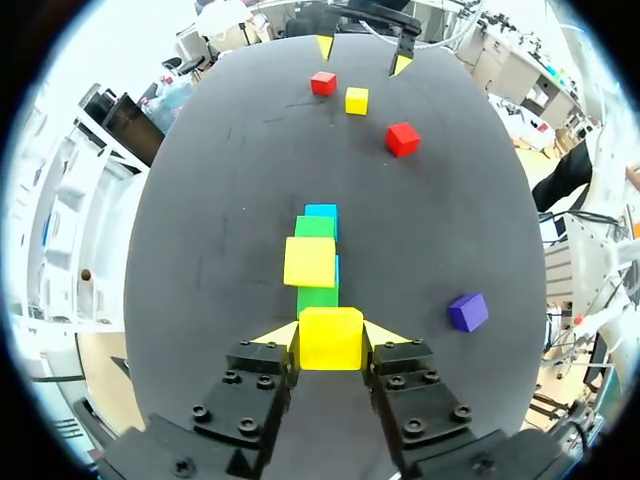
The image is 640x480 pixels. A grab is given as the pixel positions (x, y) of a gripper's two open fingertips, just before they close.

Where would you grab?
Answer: [[305, 85], [343, 91]]

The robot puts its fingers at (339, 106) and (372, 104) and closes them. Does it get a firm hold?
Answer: Yes

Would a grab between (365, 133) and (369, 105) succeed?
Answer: No

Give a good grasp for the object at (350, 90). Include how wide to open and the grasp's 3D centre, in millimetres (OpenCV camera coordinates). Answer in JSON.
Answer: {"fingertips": [[339, 103], [373, 107]], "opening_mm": 51, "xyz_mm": [40, -207, 262]}

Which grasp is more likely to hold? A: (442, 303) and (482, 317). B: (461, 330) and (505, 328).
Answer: A

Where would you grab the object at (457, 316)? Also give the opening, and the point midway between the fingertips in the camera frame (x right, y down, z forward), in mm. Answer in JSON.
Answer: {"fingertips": [[455, 282], [468, 341]], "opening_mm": 73, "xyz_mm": [145, 74, 188]}

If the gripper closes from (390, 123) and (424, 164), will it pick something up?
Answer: Yes

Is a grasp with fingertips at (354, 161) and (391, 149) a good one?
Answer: No

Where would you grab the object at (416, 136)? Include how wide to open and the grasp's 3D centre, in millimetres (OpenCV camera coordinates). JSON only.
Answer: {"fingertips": [[375, 151], [427, 143]], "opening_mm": 79, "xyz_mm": [94, -126, 239]}

